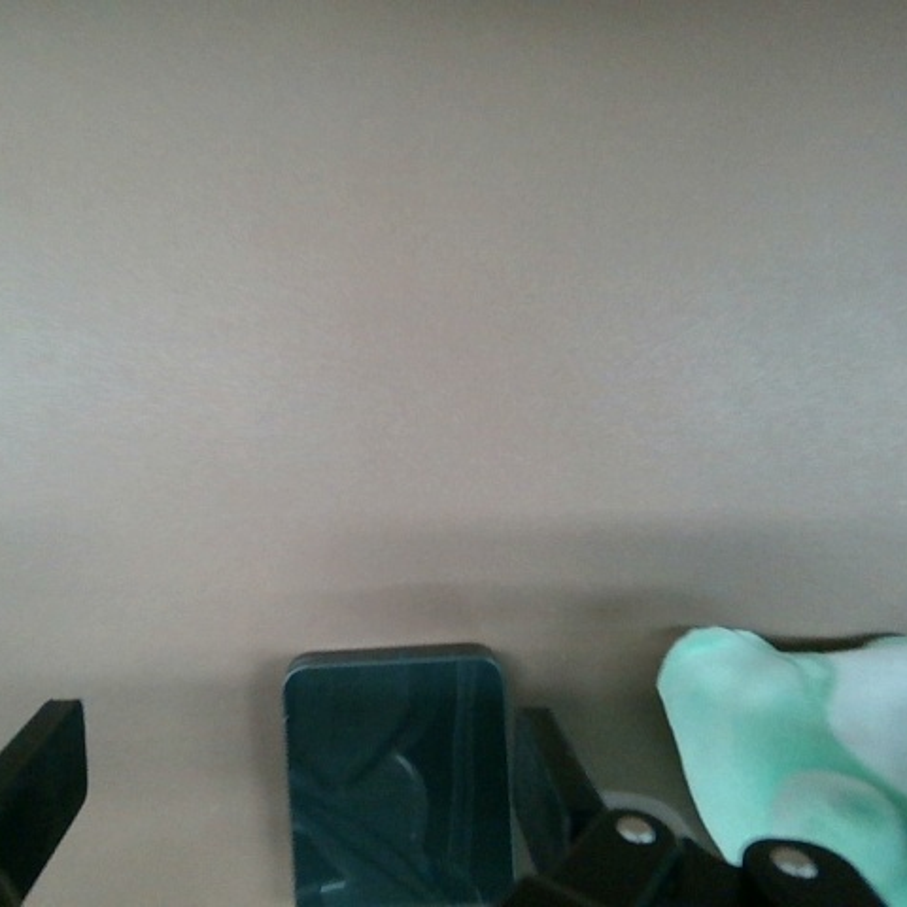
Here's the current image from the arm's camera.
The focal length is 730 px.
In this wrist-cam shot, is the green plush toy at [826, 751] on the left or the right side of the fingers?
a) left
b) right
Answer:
b
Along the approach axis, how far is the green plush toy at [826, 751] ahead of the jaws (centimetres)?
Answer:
0.6 centimetres
